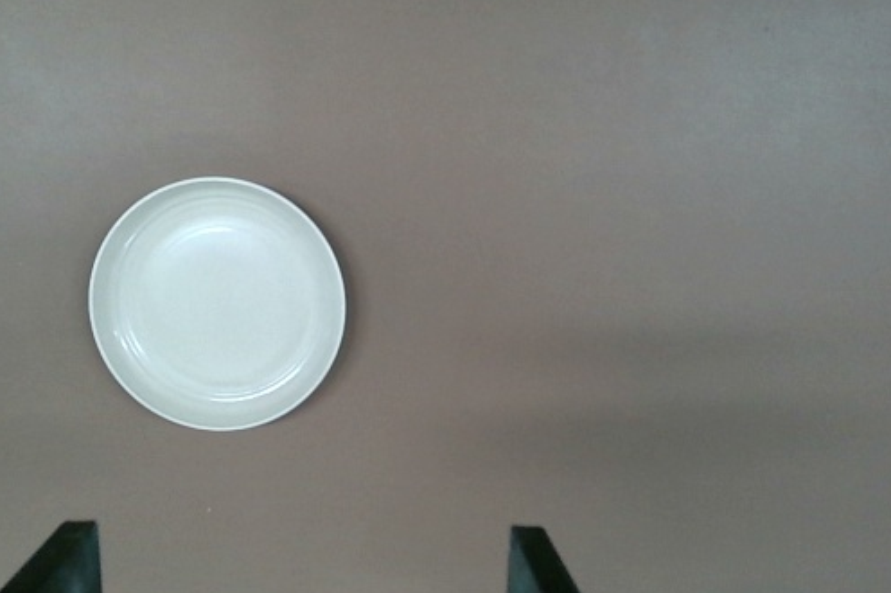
[INFO] the plate near x=214, y=286 target offset from the gripper tips: left by 0.098 m, then up by 0.016 m, then forward by 0.395 m
